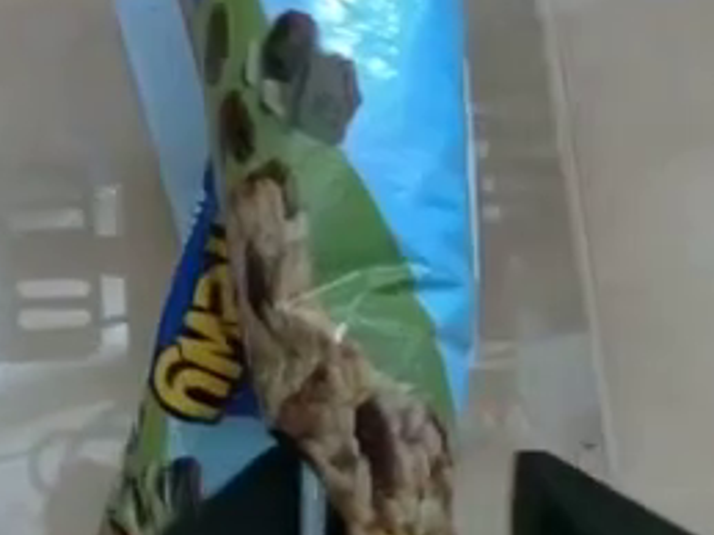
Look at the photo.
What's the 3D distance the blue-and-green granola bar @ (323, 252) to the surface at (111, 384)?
Approx. 71 millimeters

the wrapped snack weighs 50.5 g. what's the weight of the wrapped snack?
50.5 g

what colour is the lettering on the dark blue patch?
the lettering is yellow.

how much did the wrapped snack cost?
can't tell from the photo

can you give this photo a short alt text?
a blurry close-up of a shiny snack wrapper with a chunky bar pictured on it, lying on a pale surface.

